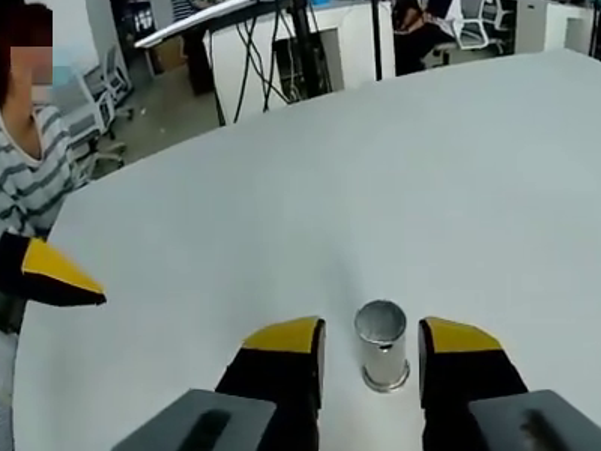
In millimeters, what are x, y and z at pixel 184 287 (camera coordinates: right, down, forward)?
(-91, 50, 233)

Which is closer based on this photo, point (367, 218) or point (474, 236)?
point (474, 236)

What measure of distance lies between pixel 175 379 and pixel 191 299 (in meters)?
0.064

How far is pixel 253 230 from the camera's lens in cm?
26.5

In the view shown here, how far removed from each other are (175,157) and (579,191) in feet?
1.554

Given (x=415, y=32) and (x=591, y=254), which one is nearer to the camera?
(x=591, y=254)

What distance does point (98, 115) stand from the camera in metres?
1.944

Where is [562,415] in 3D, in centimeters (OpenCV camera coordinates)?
(4.6, 4.0, 3.7)

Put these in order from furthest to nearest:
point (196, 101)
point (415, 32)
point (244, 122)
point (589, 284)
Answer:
point (196, 101) > point (415, 32) > point (244, 122) > point (589, 284)

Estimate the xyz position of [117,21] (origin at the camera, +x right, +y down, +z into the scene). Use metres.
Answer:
(-2.911, -2.807, 3.446)

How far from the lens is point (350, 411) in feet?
0.478

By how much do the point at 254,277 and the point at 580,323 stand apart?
22.3cm

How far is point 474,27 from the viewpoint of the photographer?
5.720 ft

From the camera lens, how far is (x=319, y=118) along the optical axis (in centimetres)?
39.9

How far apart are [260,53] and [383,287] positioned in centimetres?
181.1

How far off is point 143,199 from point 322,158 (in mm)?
214

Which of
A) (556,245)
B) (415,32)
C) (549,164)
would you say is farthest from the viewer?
(415,32)

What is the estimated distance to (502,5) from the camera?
7.272 ft

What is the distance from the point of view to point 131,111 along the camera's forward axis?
3.354 m

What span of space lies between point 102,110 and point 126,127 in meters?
1.137

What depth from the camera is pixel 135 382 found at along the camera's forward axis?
0.178 metres

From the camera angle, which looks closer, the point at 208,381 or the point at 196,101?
the point at 208,381

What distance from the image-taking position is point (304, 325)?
0.105m
